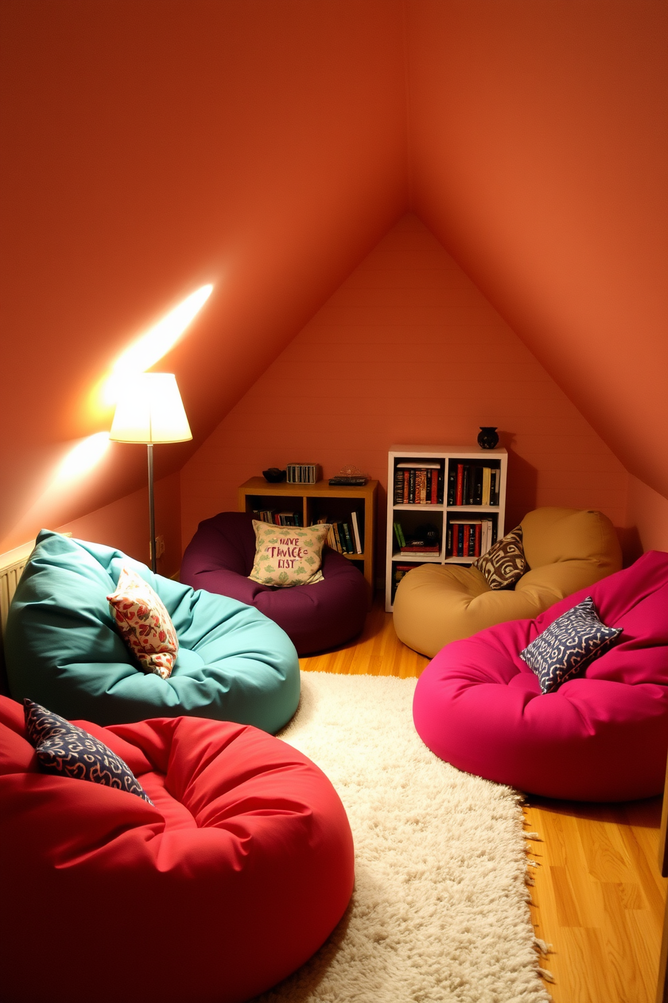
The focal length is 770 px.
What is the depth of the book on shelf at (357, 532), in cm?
492.2
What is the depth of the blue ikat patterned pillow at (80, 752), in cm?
200.6
